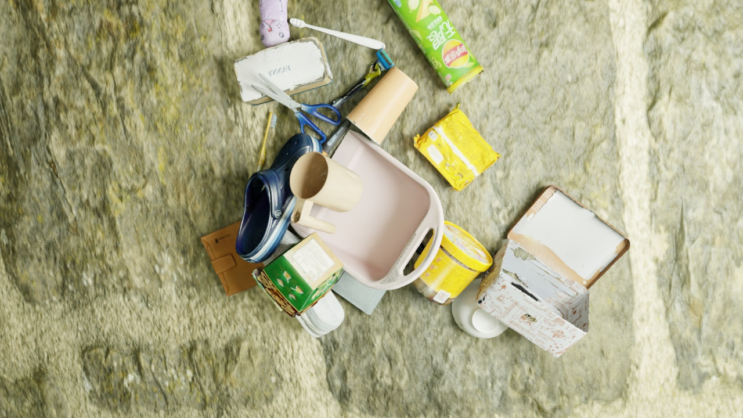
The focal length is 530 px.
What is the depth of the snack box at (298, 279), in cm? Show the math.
Edges: (271, 299), (329, 248)
True size ≈ 13.3 cm
Apparent size = √((329 − 271)² + (299 − 248)²) = 77 px
Depth = focal length × true size ÷ apparent size = 530 × 13.3 ÷ 77 = 91.5 cm
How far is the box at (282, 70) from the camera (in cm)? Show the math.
Edges: (238, 84), (327, 58)
True size ≈ 16.9 cm
Apparent size = √((327 − 238)² + (84 − 58)²) = 93 px
Depth = focal length × true size ÷ apparent size = 530 × 16.9 ÷ 93 = 96.3 cm
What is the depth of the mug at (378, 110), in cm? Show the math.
Edges: (408, 76), (361, 131)
True size ≈ 12.8 cm
Apparent size = √((408 − 361)² + (131 − 76)²) = 72 px
Depth = focal length × true size ÷ apparent size = 530 × 12.8 ÷ 72 = 94.2 cm
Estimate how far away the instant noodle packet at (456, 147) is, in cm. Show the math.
Edges: (435, 123), (477, 176)
True size ≈ 12.1 cm
Apparent size = √((477 − 435)² + (176 − 123)²) = 68 px
Depth = focal length × true size ÷ apparent size = 530 × 12.1 ÷ 68 = 94.3 cm
